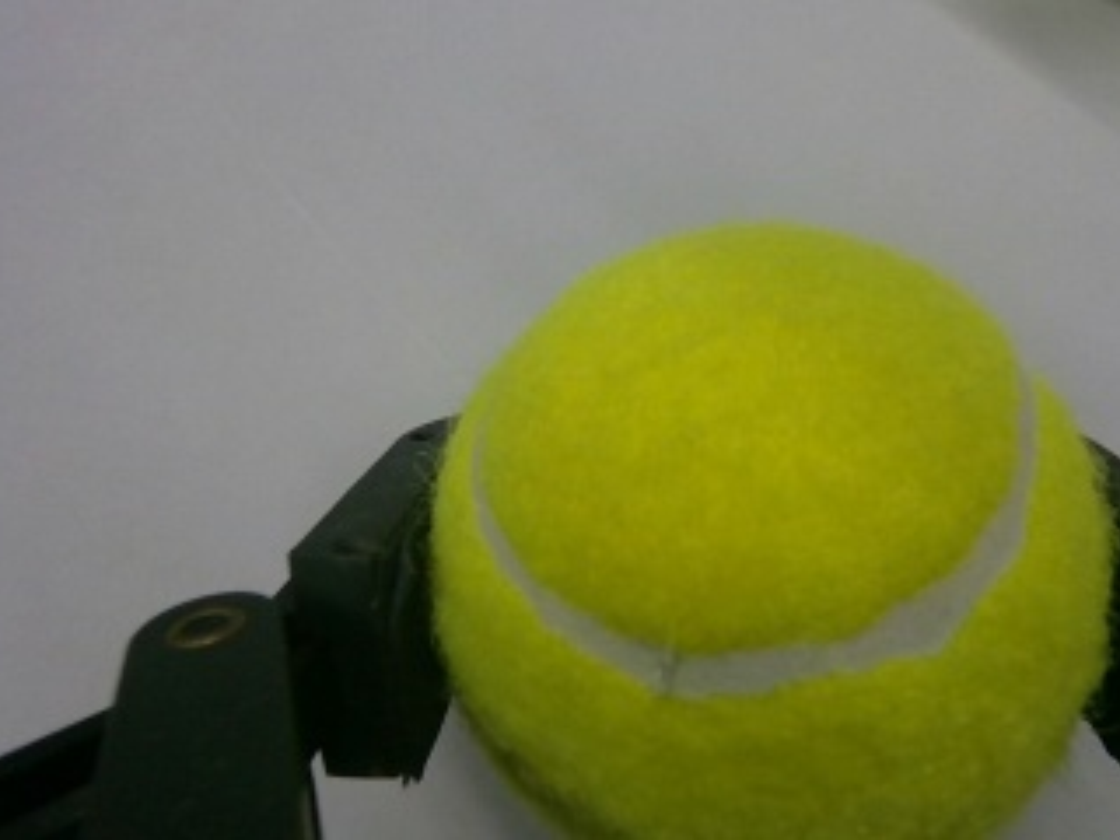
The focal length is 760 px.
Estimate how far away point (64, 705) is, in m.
0.115
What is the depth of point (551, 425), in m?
0.070
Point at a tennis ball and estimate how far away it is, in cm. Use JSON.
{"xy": [775, 533], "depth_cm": 6.2}
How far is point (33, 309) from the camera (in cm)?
13.9
